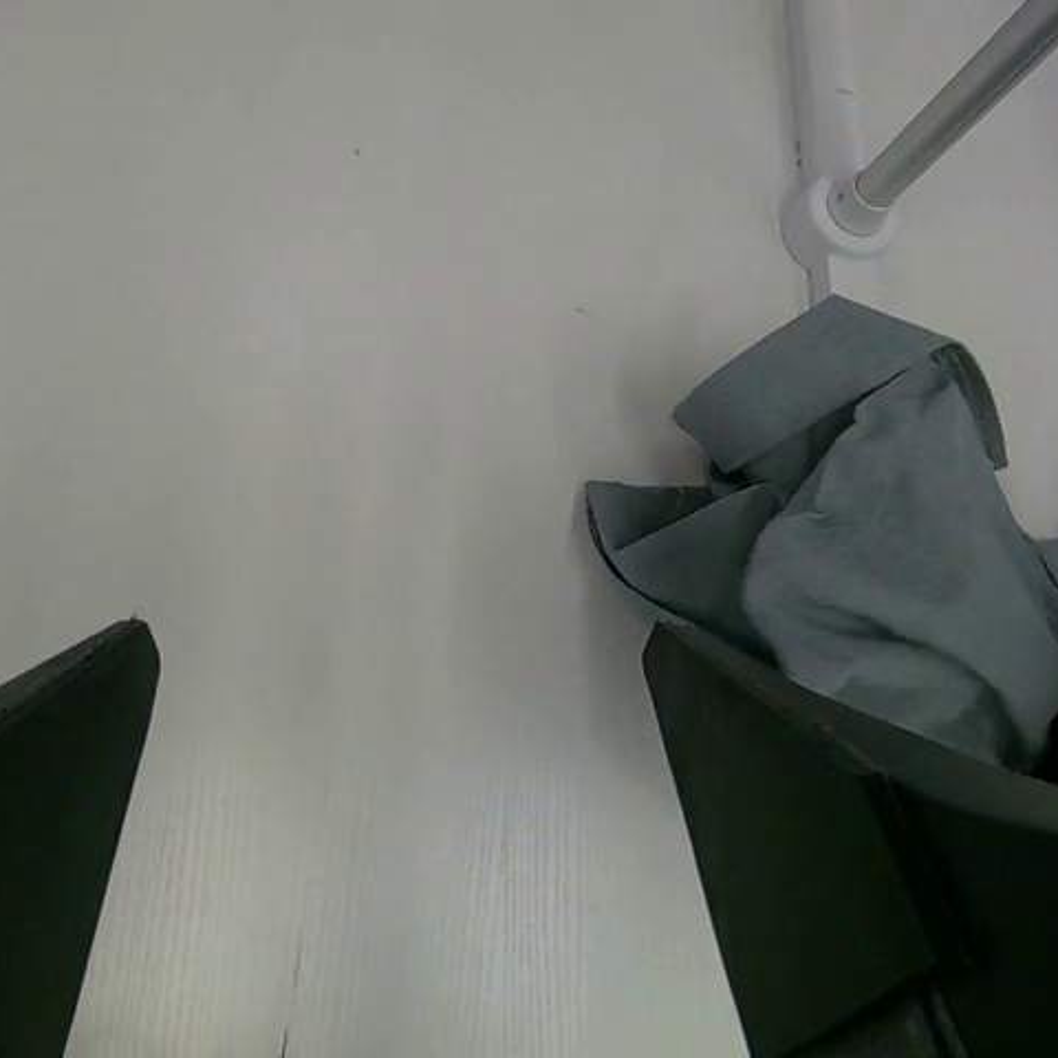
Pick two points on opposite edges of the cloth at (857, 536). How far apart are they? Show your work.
Real size: about 20.0 cm
Endpoints: (714, 375), (1044, 746)
Size in the image = sqrt((1044 - 714)^2 + (746 - 375)^2) = 497 px
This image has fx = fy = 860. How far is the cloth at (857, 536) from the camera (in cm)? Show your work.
Depth = focal length * real size / size in the image = 860 * 20.0 / 497 = 34.6 cm
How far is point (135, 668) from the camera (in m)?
0.140
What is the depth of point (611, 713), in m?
0.427
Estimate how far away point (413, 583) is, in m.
0.437
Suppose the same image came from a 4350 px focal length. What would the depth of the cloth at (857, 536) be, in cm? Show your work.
Depth = focal length * real size / size in the image = 4350 * 20.0 / 497 = 175.1 cm
